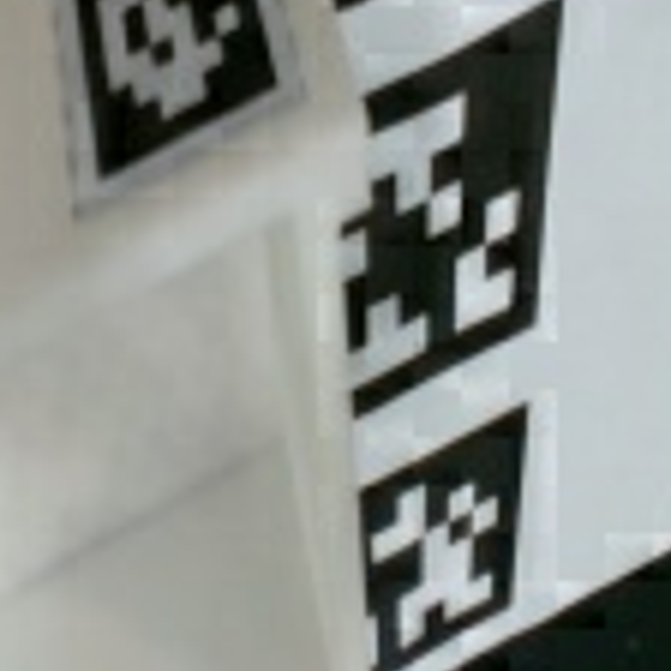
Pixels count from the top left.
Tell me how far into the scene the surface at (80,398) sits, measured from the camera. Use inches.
~6.3 in.
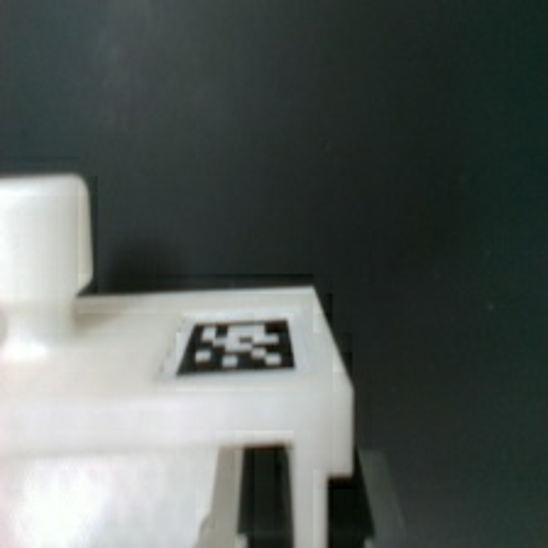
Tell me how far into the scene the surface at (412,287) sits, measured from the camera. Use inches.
~4.6 in.
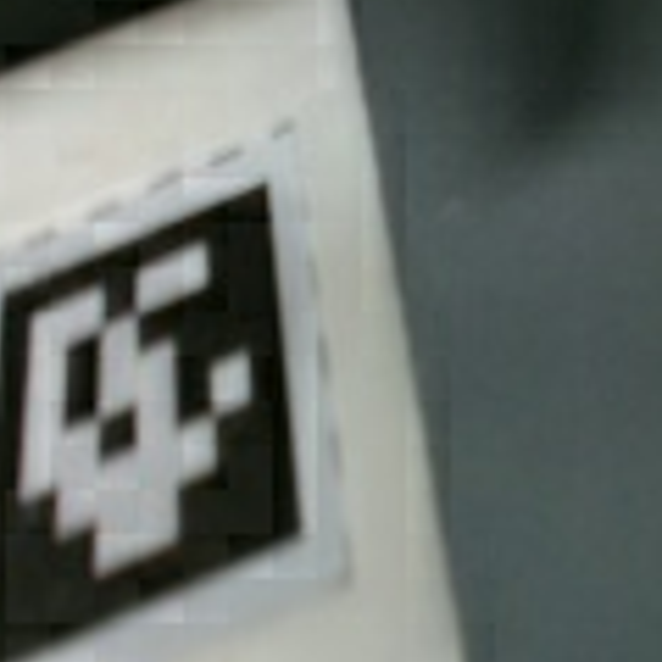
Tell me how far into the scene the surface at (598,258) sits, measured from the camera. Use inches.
~3.7 in.
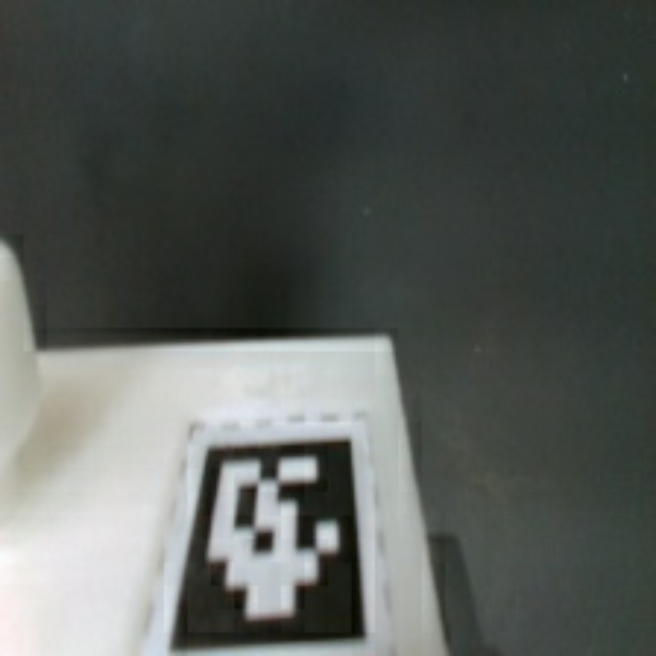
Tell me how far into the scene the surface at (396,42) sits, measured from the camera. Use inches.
~4.9 in.
